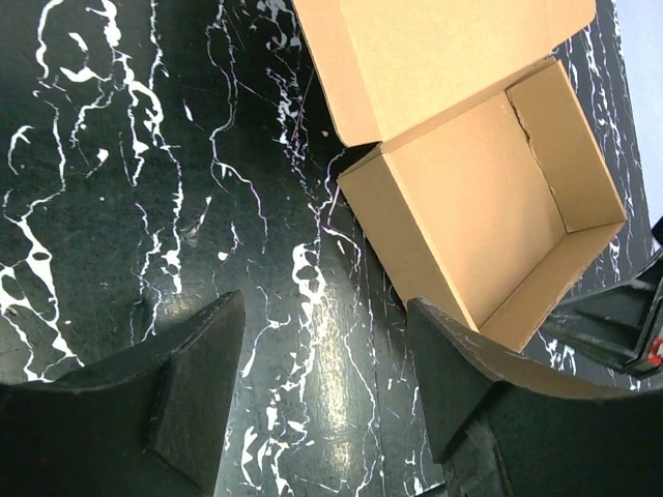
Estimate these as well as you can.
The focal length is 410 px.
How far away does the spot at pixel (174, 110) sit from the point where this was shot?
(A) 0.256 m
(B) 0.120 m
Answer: (A)
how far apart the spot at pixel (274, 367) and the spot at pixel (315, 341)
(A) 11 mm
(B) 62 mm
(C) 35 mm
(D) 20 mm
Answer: (C)
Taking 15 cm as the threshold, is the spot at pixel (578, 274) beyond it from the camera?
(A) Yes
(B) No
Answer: (A)
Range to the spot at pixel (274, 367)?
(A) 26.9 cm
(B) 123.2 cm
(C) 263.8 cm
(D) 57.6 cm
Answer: (A)
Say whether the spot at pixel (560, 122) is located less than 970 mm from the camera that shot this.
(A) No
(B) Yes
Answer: (B)
